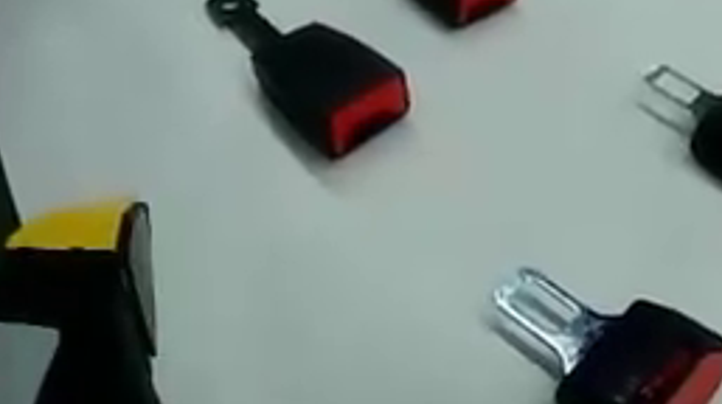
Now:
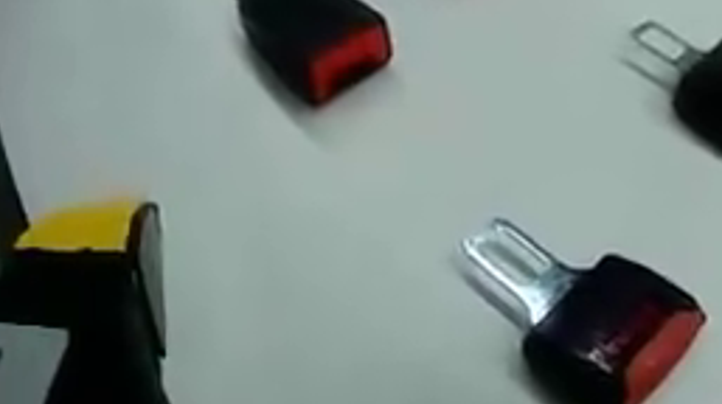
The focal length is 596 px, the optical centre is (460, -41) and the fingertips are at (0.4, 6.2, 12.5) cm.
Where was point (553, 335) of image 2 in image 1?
[586, 380]
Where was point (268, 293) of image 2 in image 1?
[291, 344]
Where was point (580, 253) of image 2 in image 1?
[609, 300]
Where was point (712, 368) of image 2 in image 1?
out of view
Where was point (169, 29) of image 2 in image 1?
[179, 79]
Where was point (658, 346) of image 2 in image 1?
[691, 387]
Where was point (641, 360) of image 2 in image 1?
[676, 402]
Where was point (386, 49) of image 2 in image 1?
[404, 101]
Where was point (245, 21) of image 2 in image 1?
[259, 72]
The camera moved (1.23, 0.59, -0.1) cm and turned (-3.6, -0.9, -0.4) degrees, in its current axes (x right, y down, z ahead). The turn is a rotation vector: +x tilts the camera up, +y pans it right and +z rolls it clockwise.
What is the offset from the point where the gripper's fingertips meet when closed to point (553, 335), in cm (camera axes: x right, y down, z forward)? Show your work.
In image 1: (586, 380)
Lens distortion: too large to triangulate
Depth by eye ≈ 16.0 cm
Right of the camera ≈ 2.9 cm
Down from the camera ≈ 12.0 cm
Offset = (right, down, depth) - fingertips = (2.9, 12.0, 16.0) - (0.4, 6.2, 12.5) = (2.5, 5.8, 3.5) cm
Between the fingers? no
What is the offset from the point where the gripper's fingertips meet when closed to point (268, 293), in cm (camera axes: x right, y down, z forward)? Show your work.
In image 1: (291, 344)
Lens distortion: noticeable, but triangulation still works here
Corrected for the turn = (291, 344) rotated by (3.6, 0.9, 0.4) degrees = (305, 290)
Disparity in x = 305 - 268 = 37 px
Pixels from centre = 305 - 460 = -155 px
Depth = (focal length × move right - pixels from centre × move ahead) / disparity = (596 × 1.23 - (-155) × (-0.1)) / 37 = (733.08 - 15.5) / 37 = 717.58 / 37 = 19.4 cm
Right of the camera ≈ -7.4 cm
Down from the camera ≈ 12.8 cm
Offset = (right, down, depth) - fingertips = (-7.4, 12.8, 19.4) - (0.4, 6.2, 12.5) = (-7.8, 6.6, 6.9) cm
Between the fingers? no
